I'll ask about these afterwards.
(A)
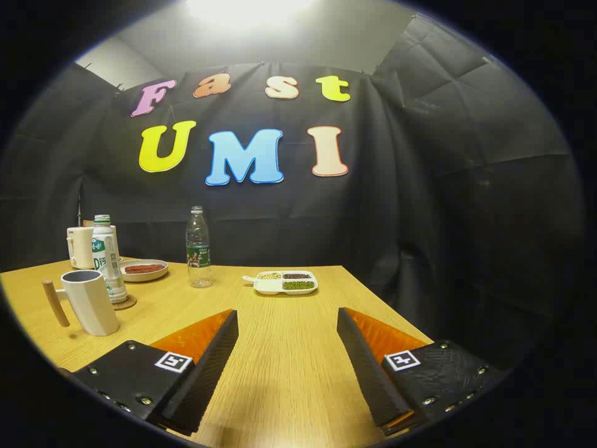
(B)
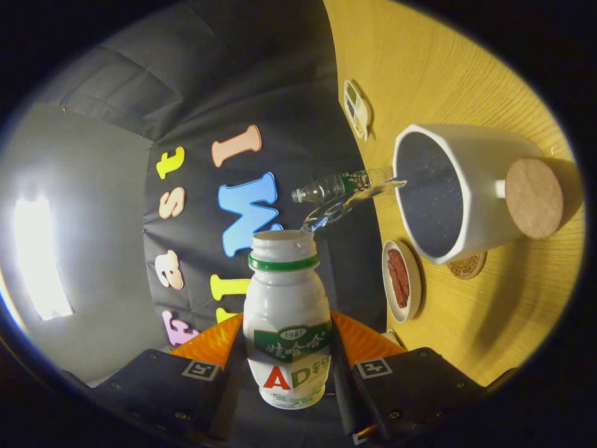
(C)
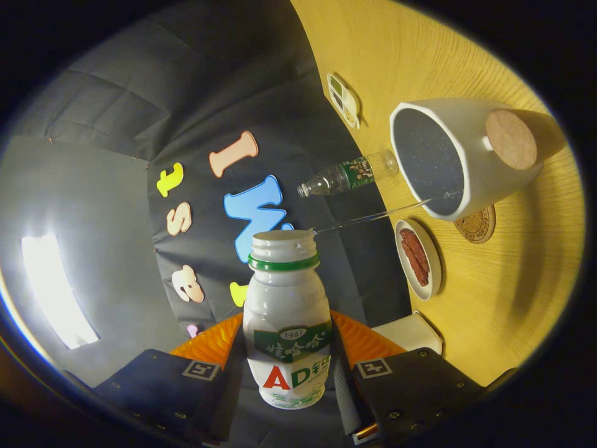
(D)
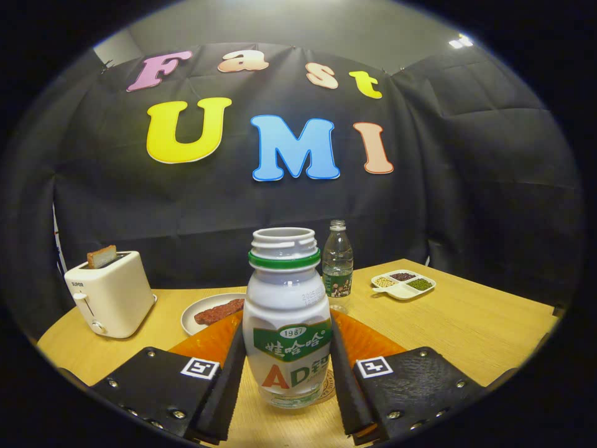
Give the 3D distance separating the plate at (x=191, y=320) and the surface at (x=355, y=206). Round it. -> 0.70 meters
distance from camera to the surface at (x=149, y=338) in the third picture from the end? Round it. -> That's 0.95 meters.
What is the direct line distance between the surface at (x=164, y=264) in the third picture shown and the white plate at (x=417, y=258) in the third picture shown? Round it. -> It comes to 1.27 meters.
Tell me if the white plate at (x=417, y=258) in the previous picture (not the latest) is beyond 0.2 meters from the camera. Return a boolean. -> True
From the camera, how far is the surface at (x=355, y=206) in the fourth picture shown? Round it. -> It's roughly 0.78 meters from the lens.
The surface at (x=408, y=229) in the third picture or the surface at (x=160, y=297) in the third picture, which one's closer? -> the surface at (x=408, y=229) in the third picture
